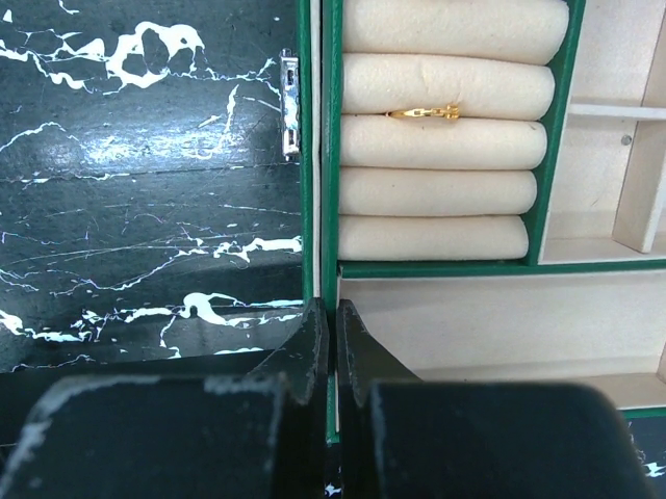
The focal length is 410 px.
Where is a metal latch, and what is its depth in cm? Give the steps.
Location: (287, 61)
Opposite edges: (289, 49), (291, 158)
Span in the image = √((291 - 289)² + (158 - 49)²) = 109 px
Real span ≈ 4.9 cm
Distance = focal length · real span / span in the image = 410 · 4.9 / 109 = 18.4 cm
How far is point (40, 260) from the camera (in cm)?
20.7
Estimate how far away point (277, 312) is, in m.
0.232
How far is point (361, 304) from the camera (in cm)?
15.2
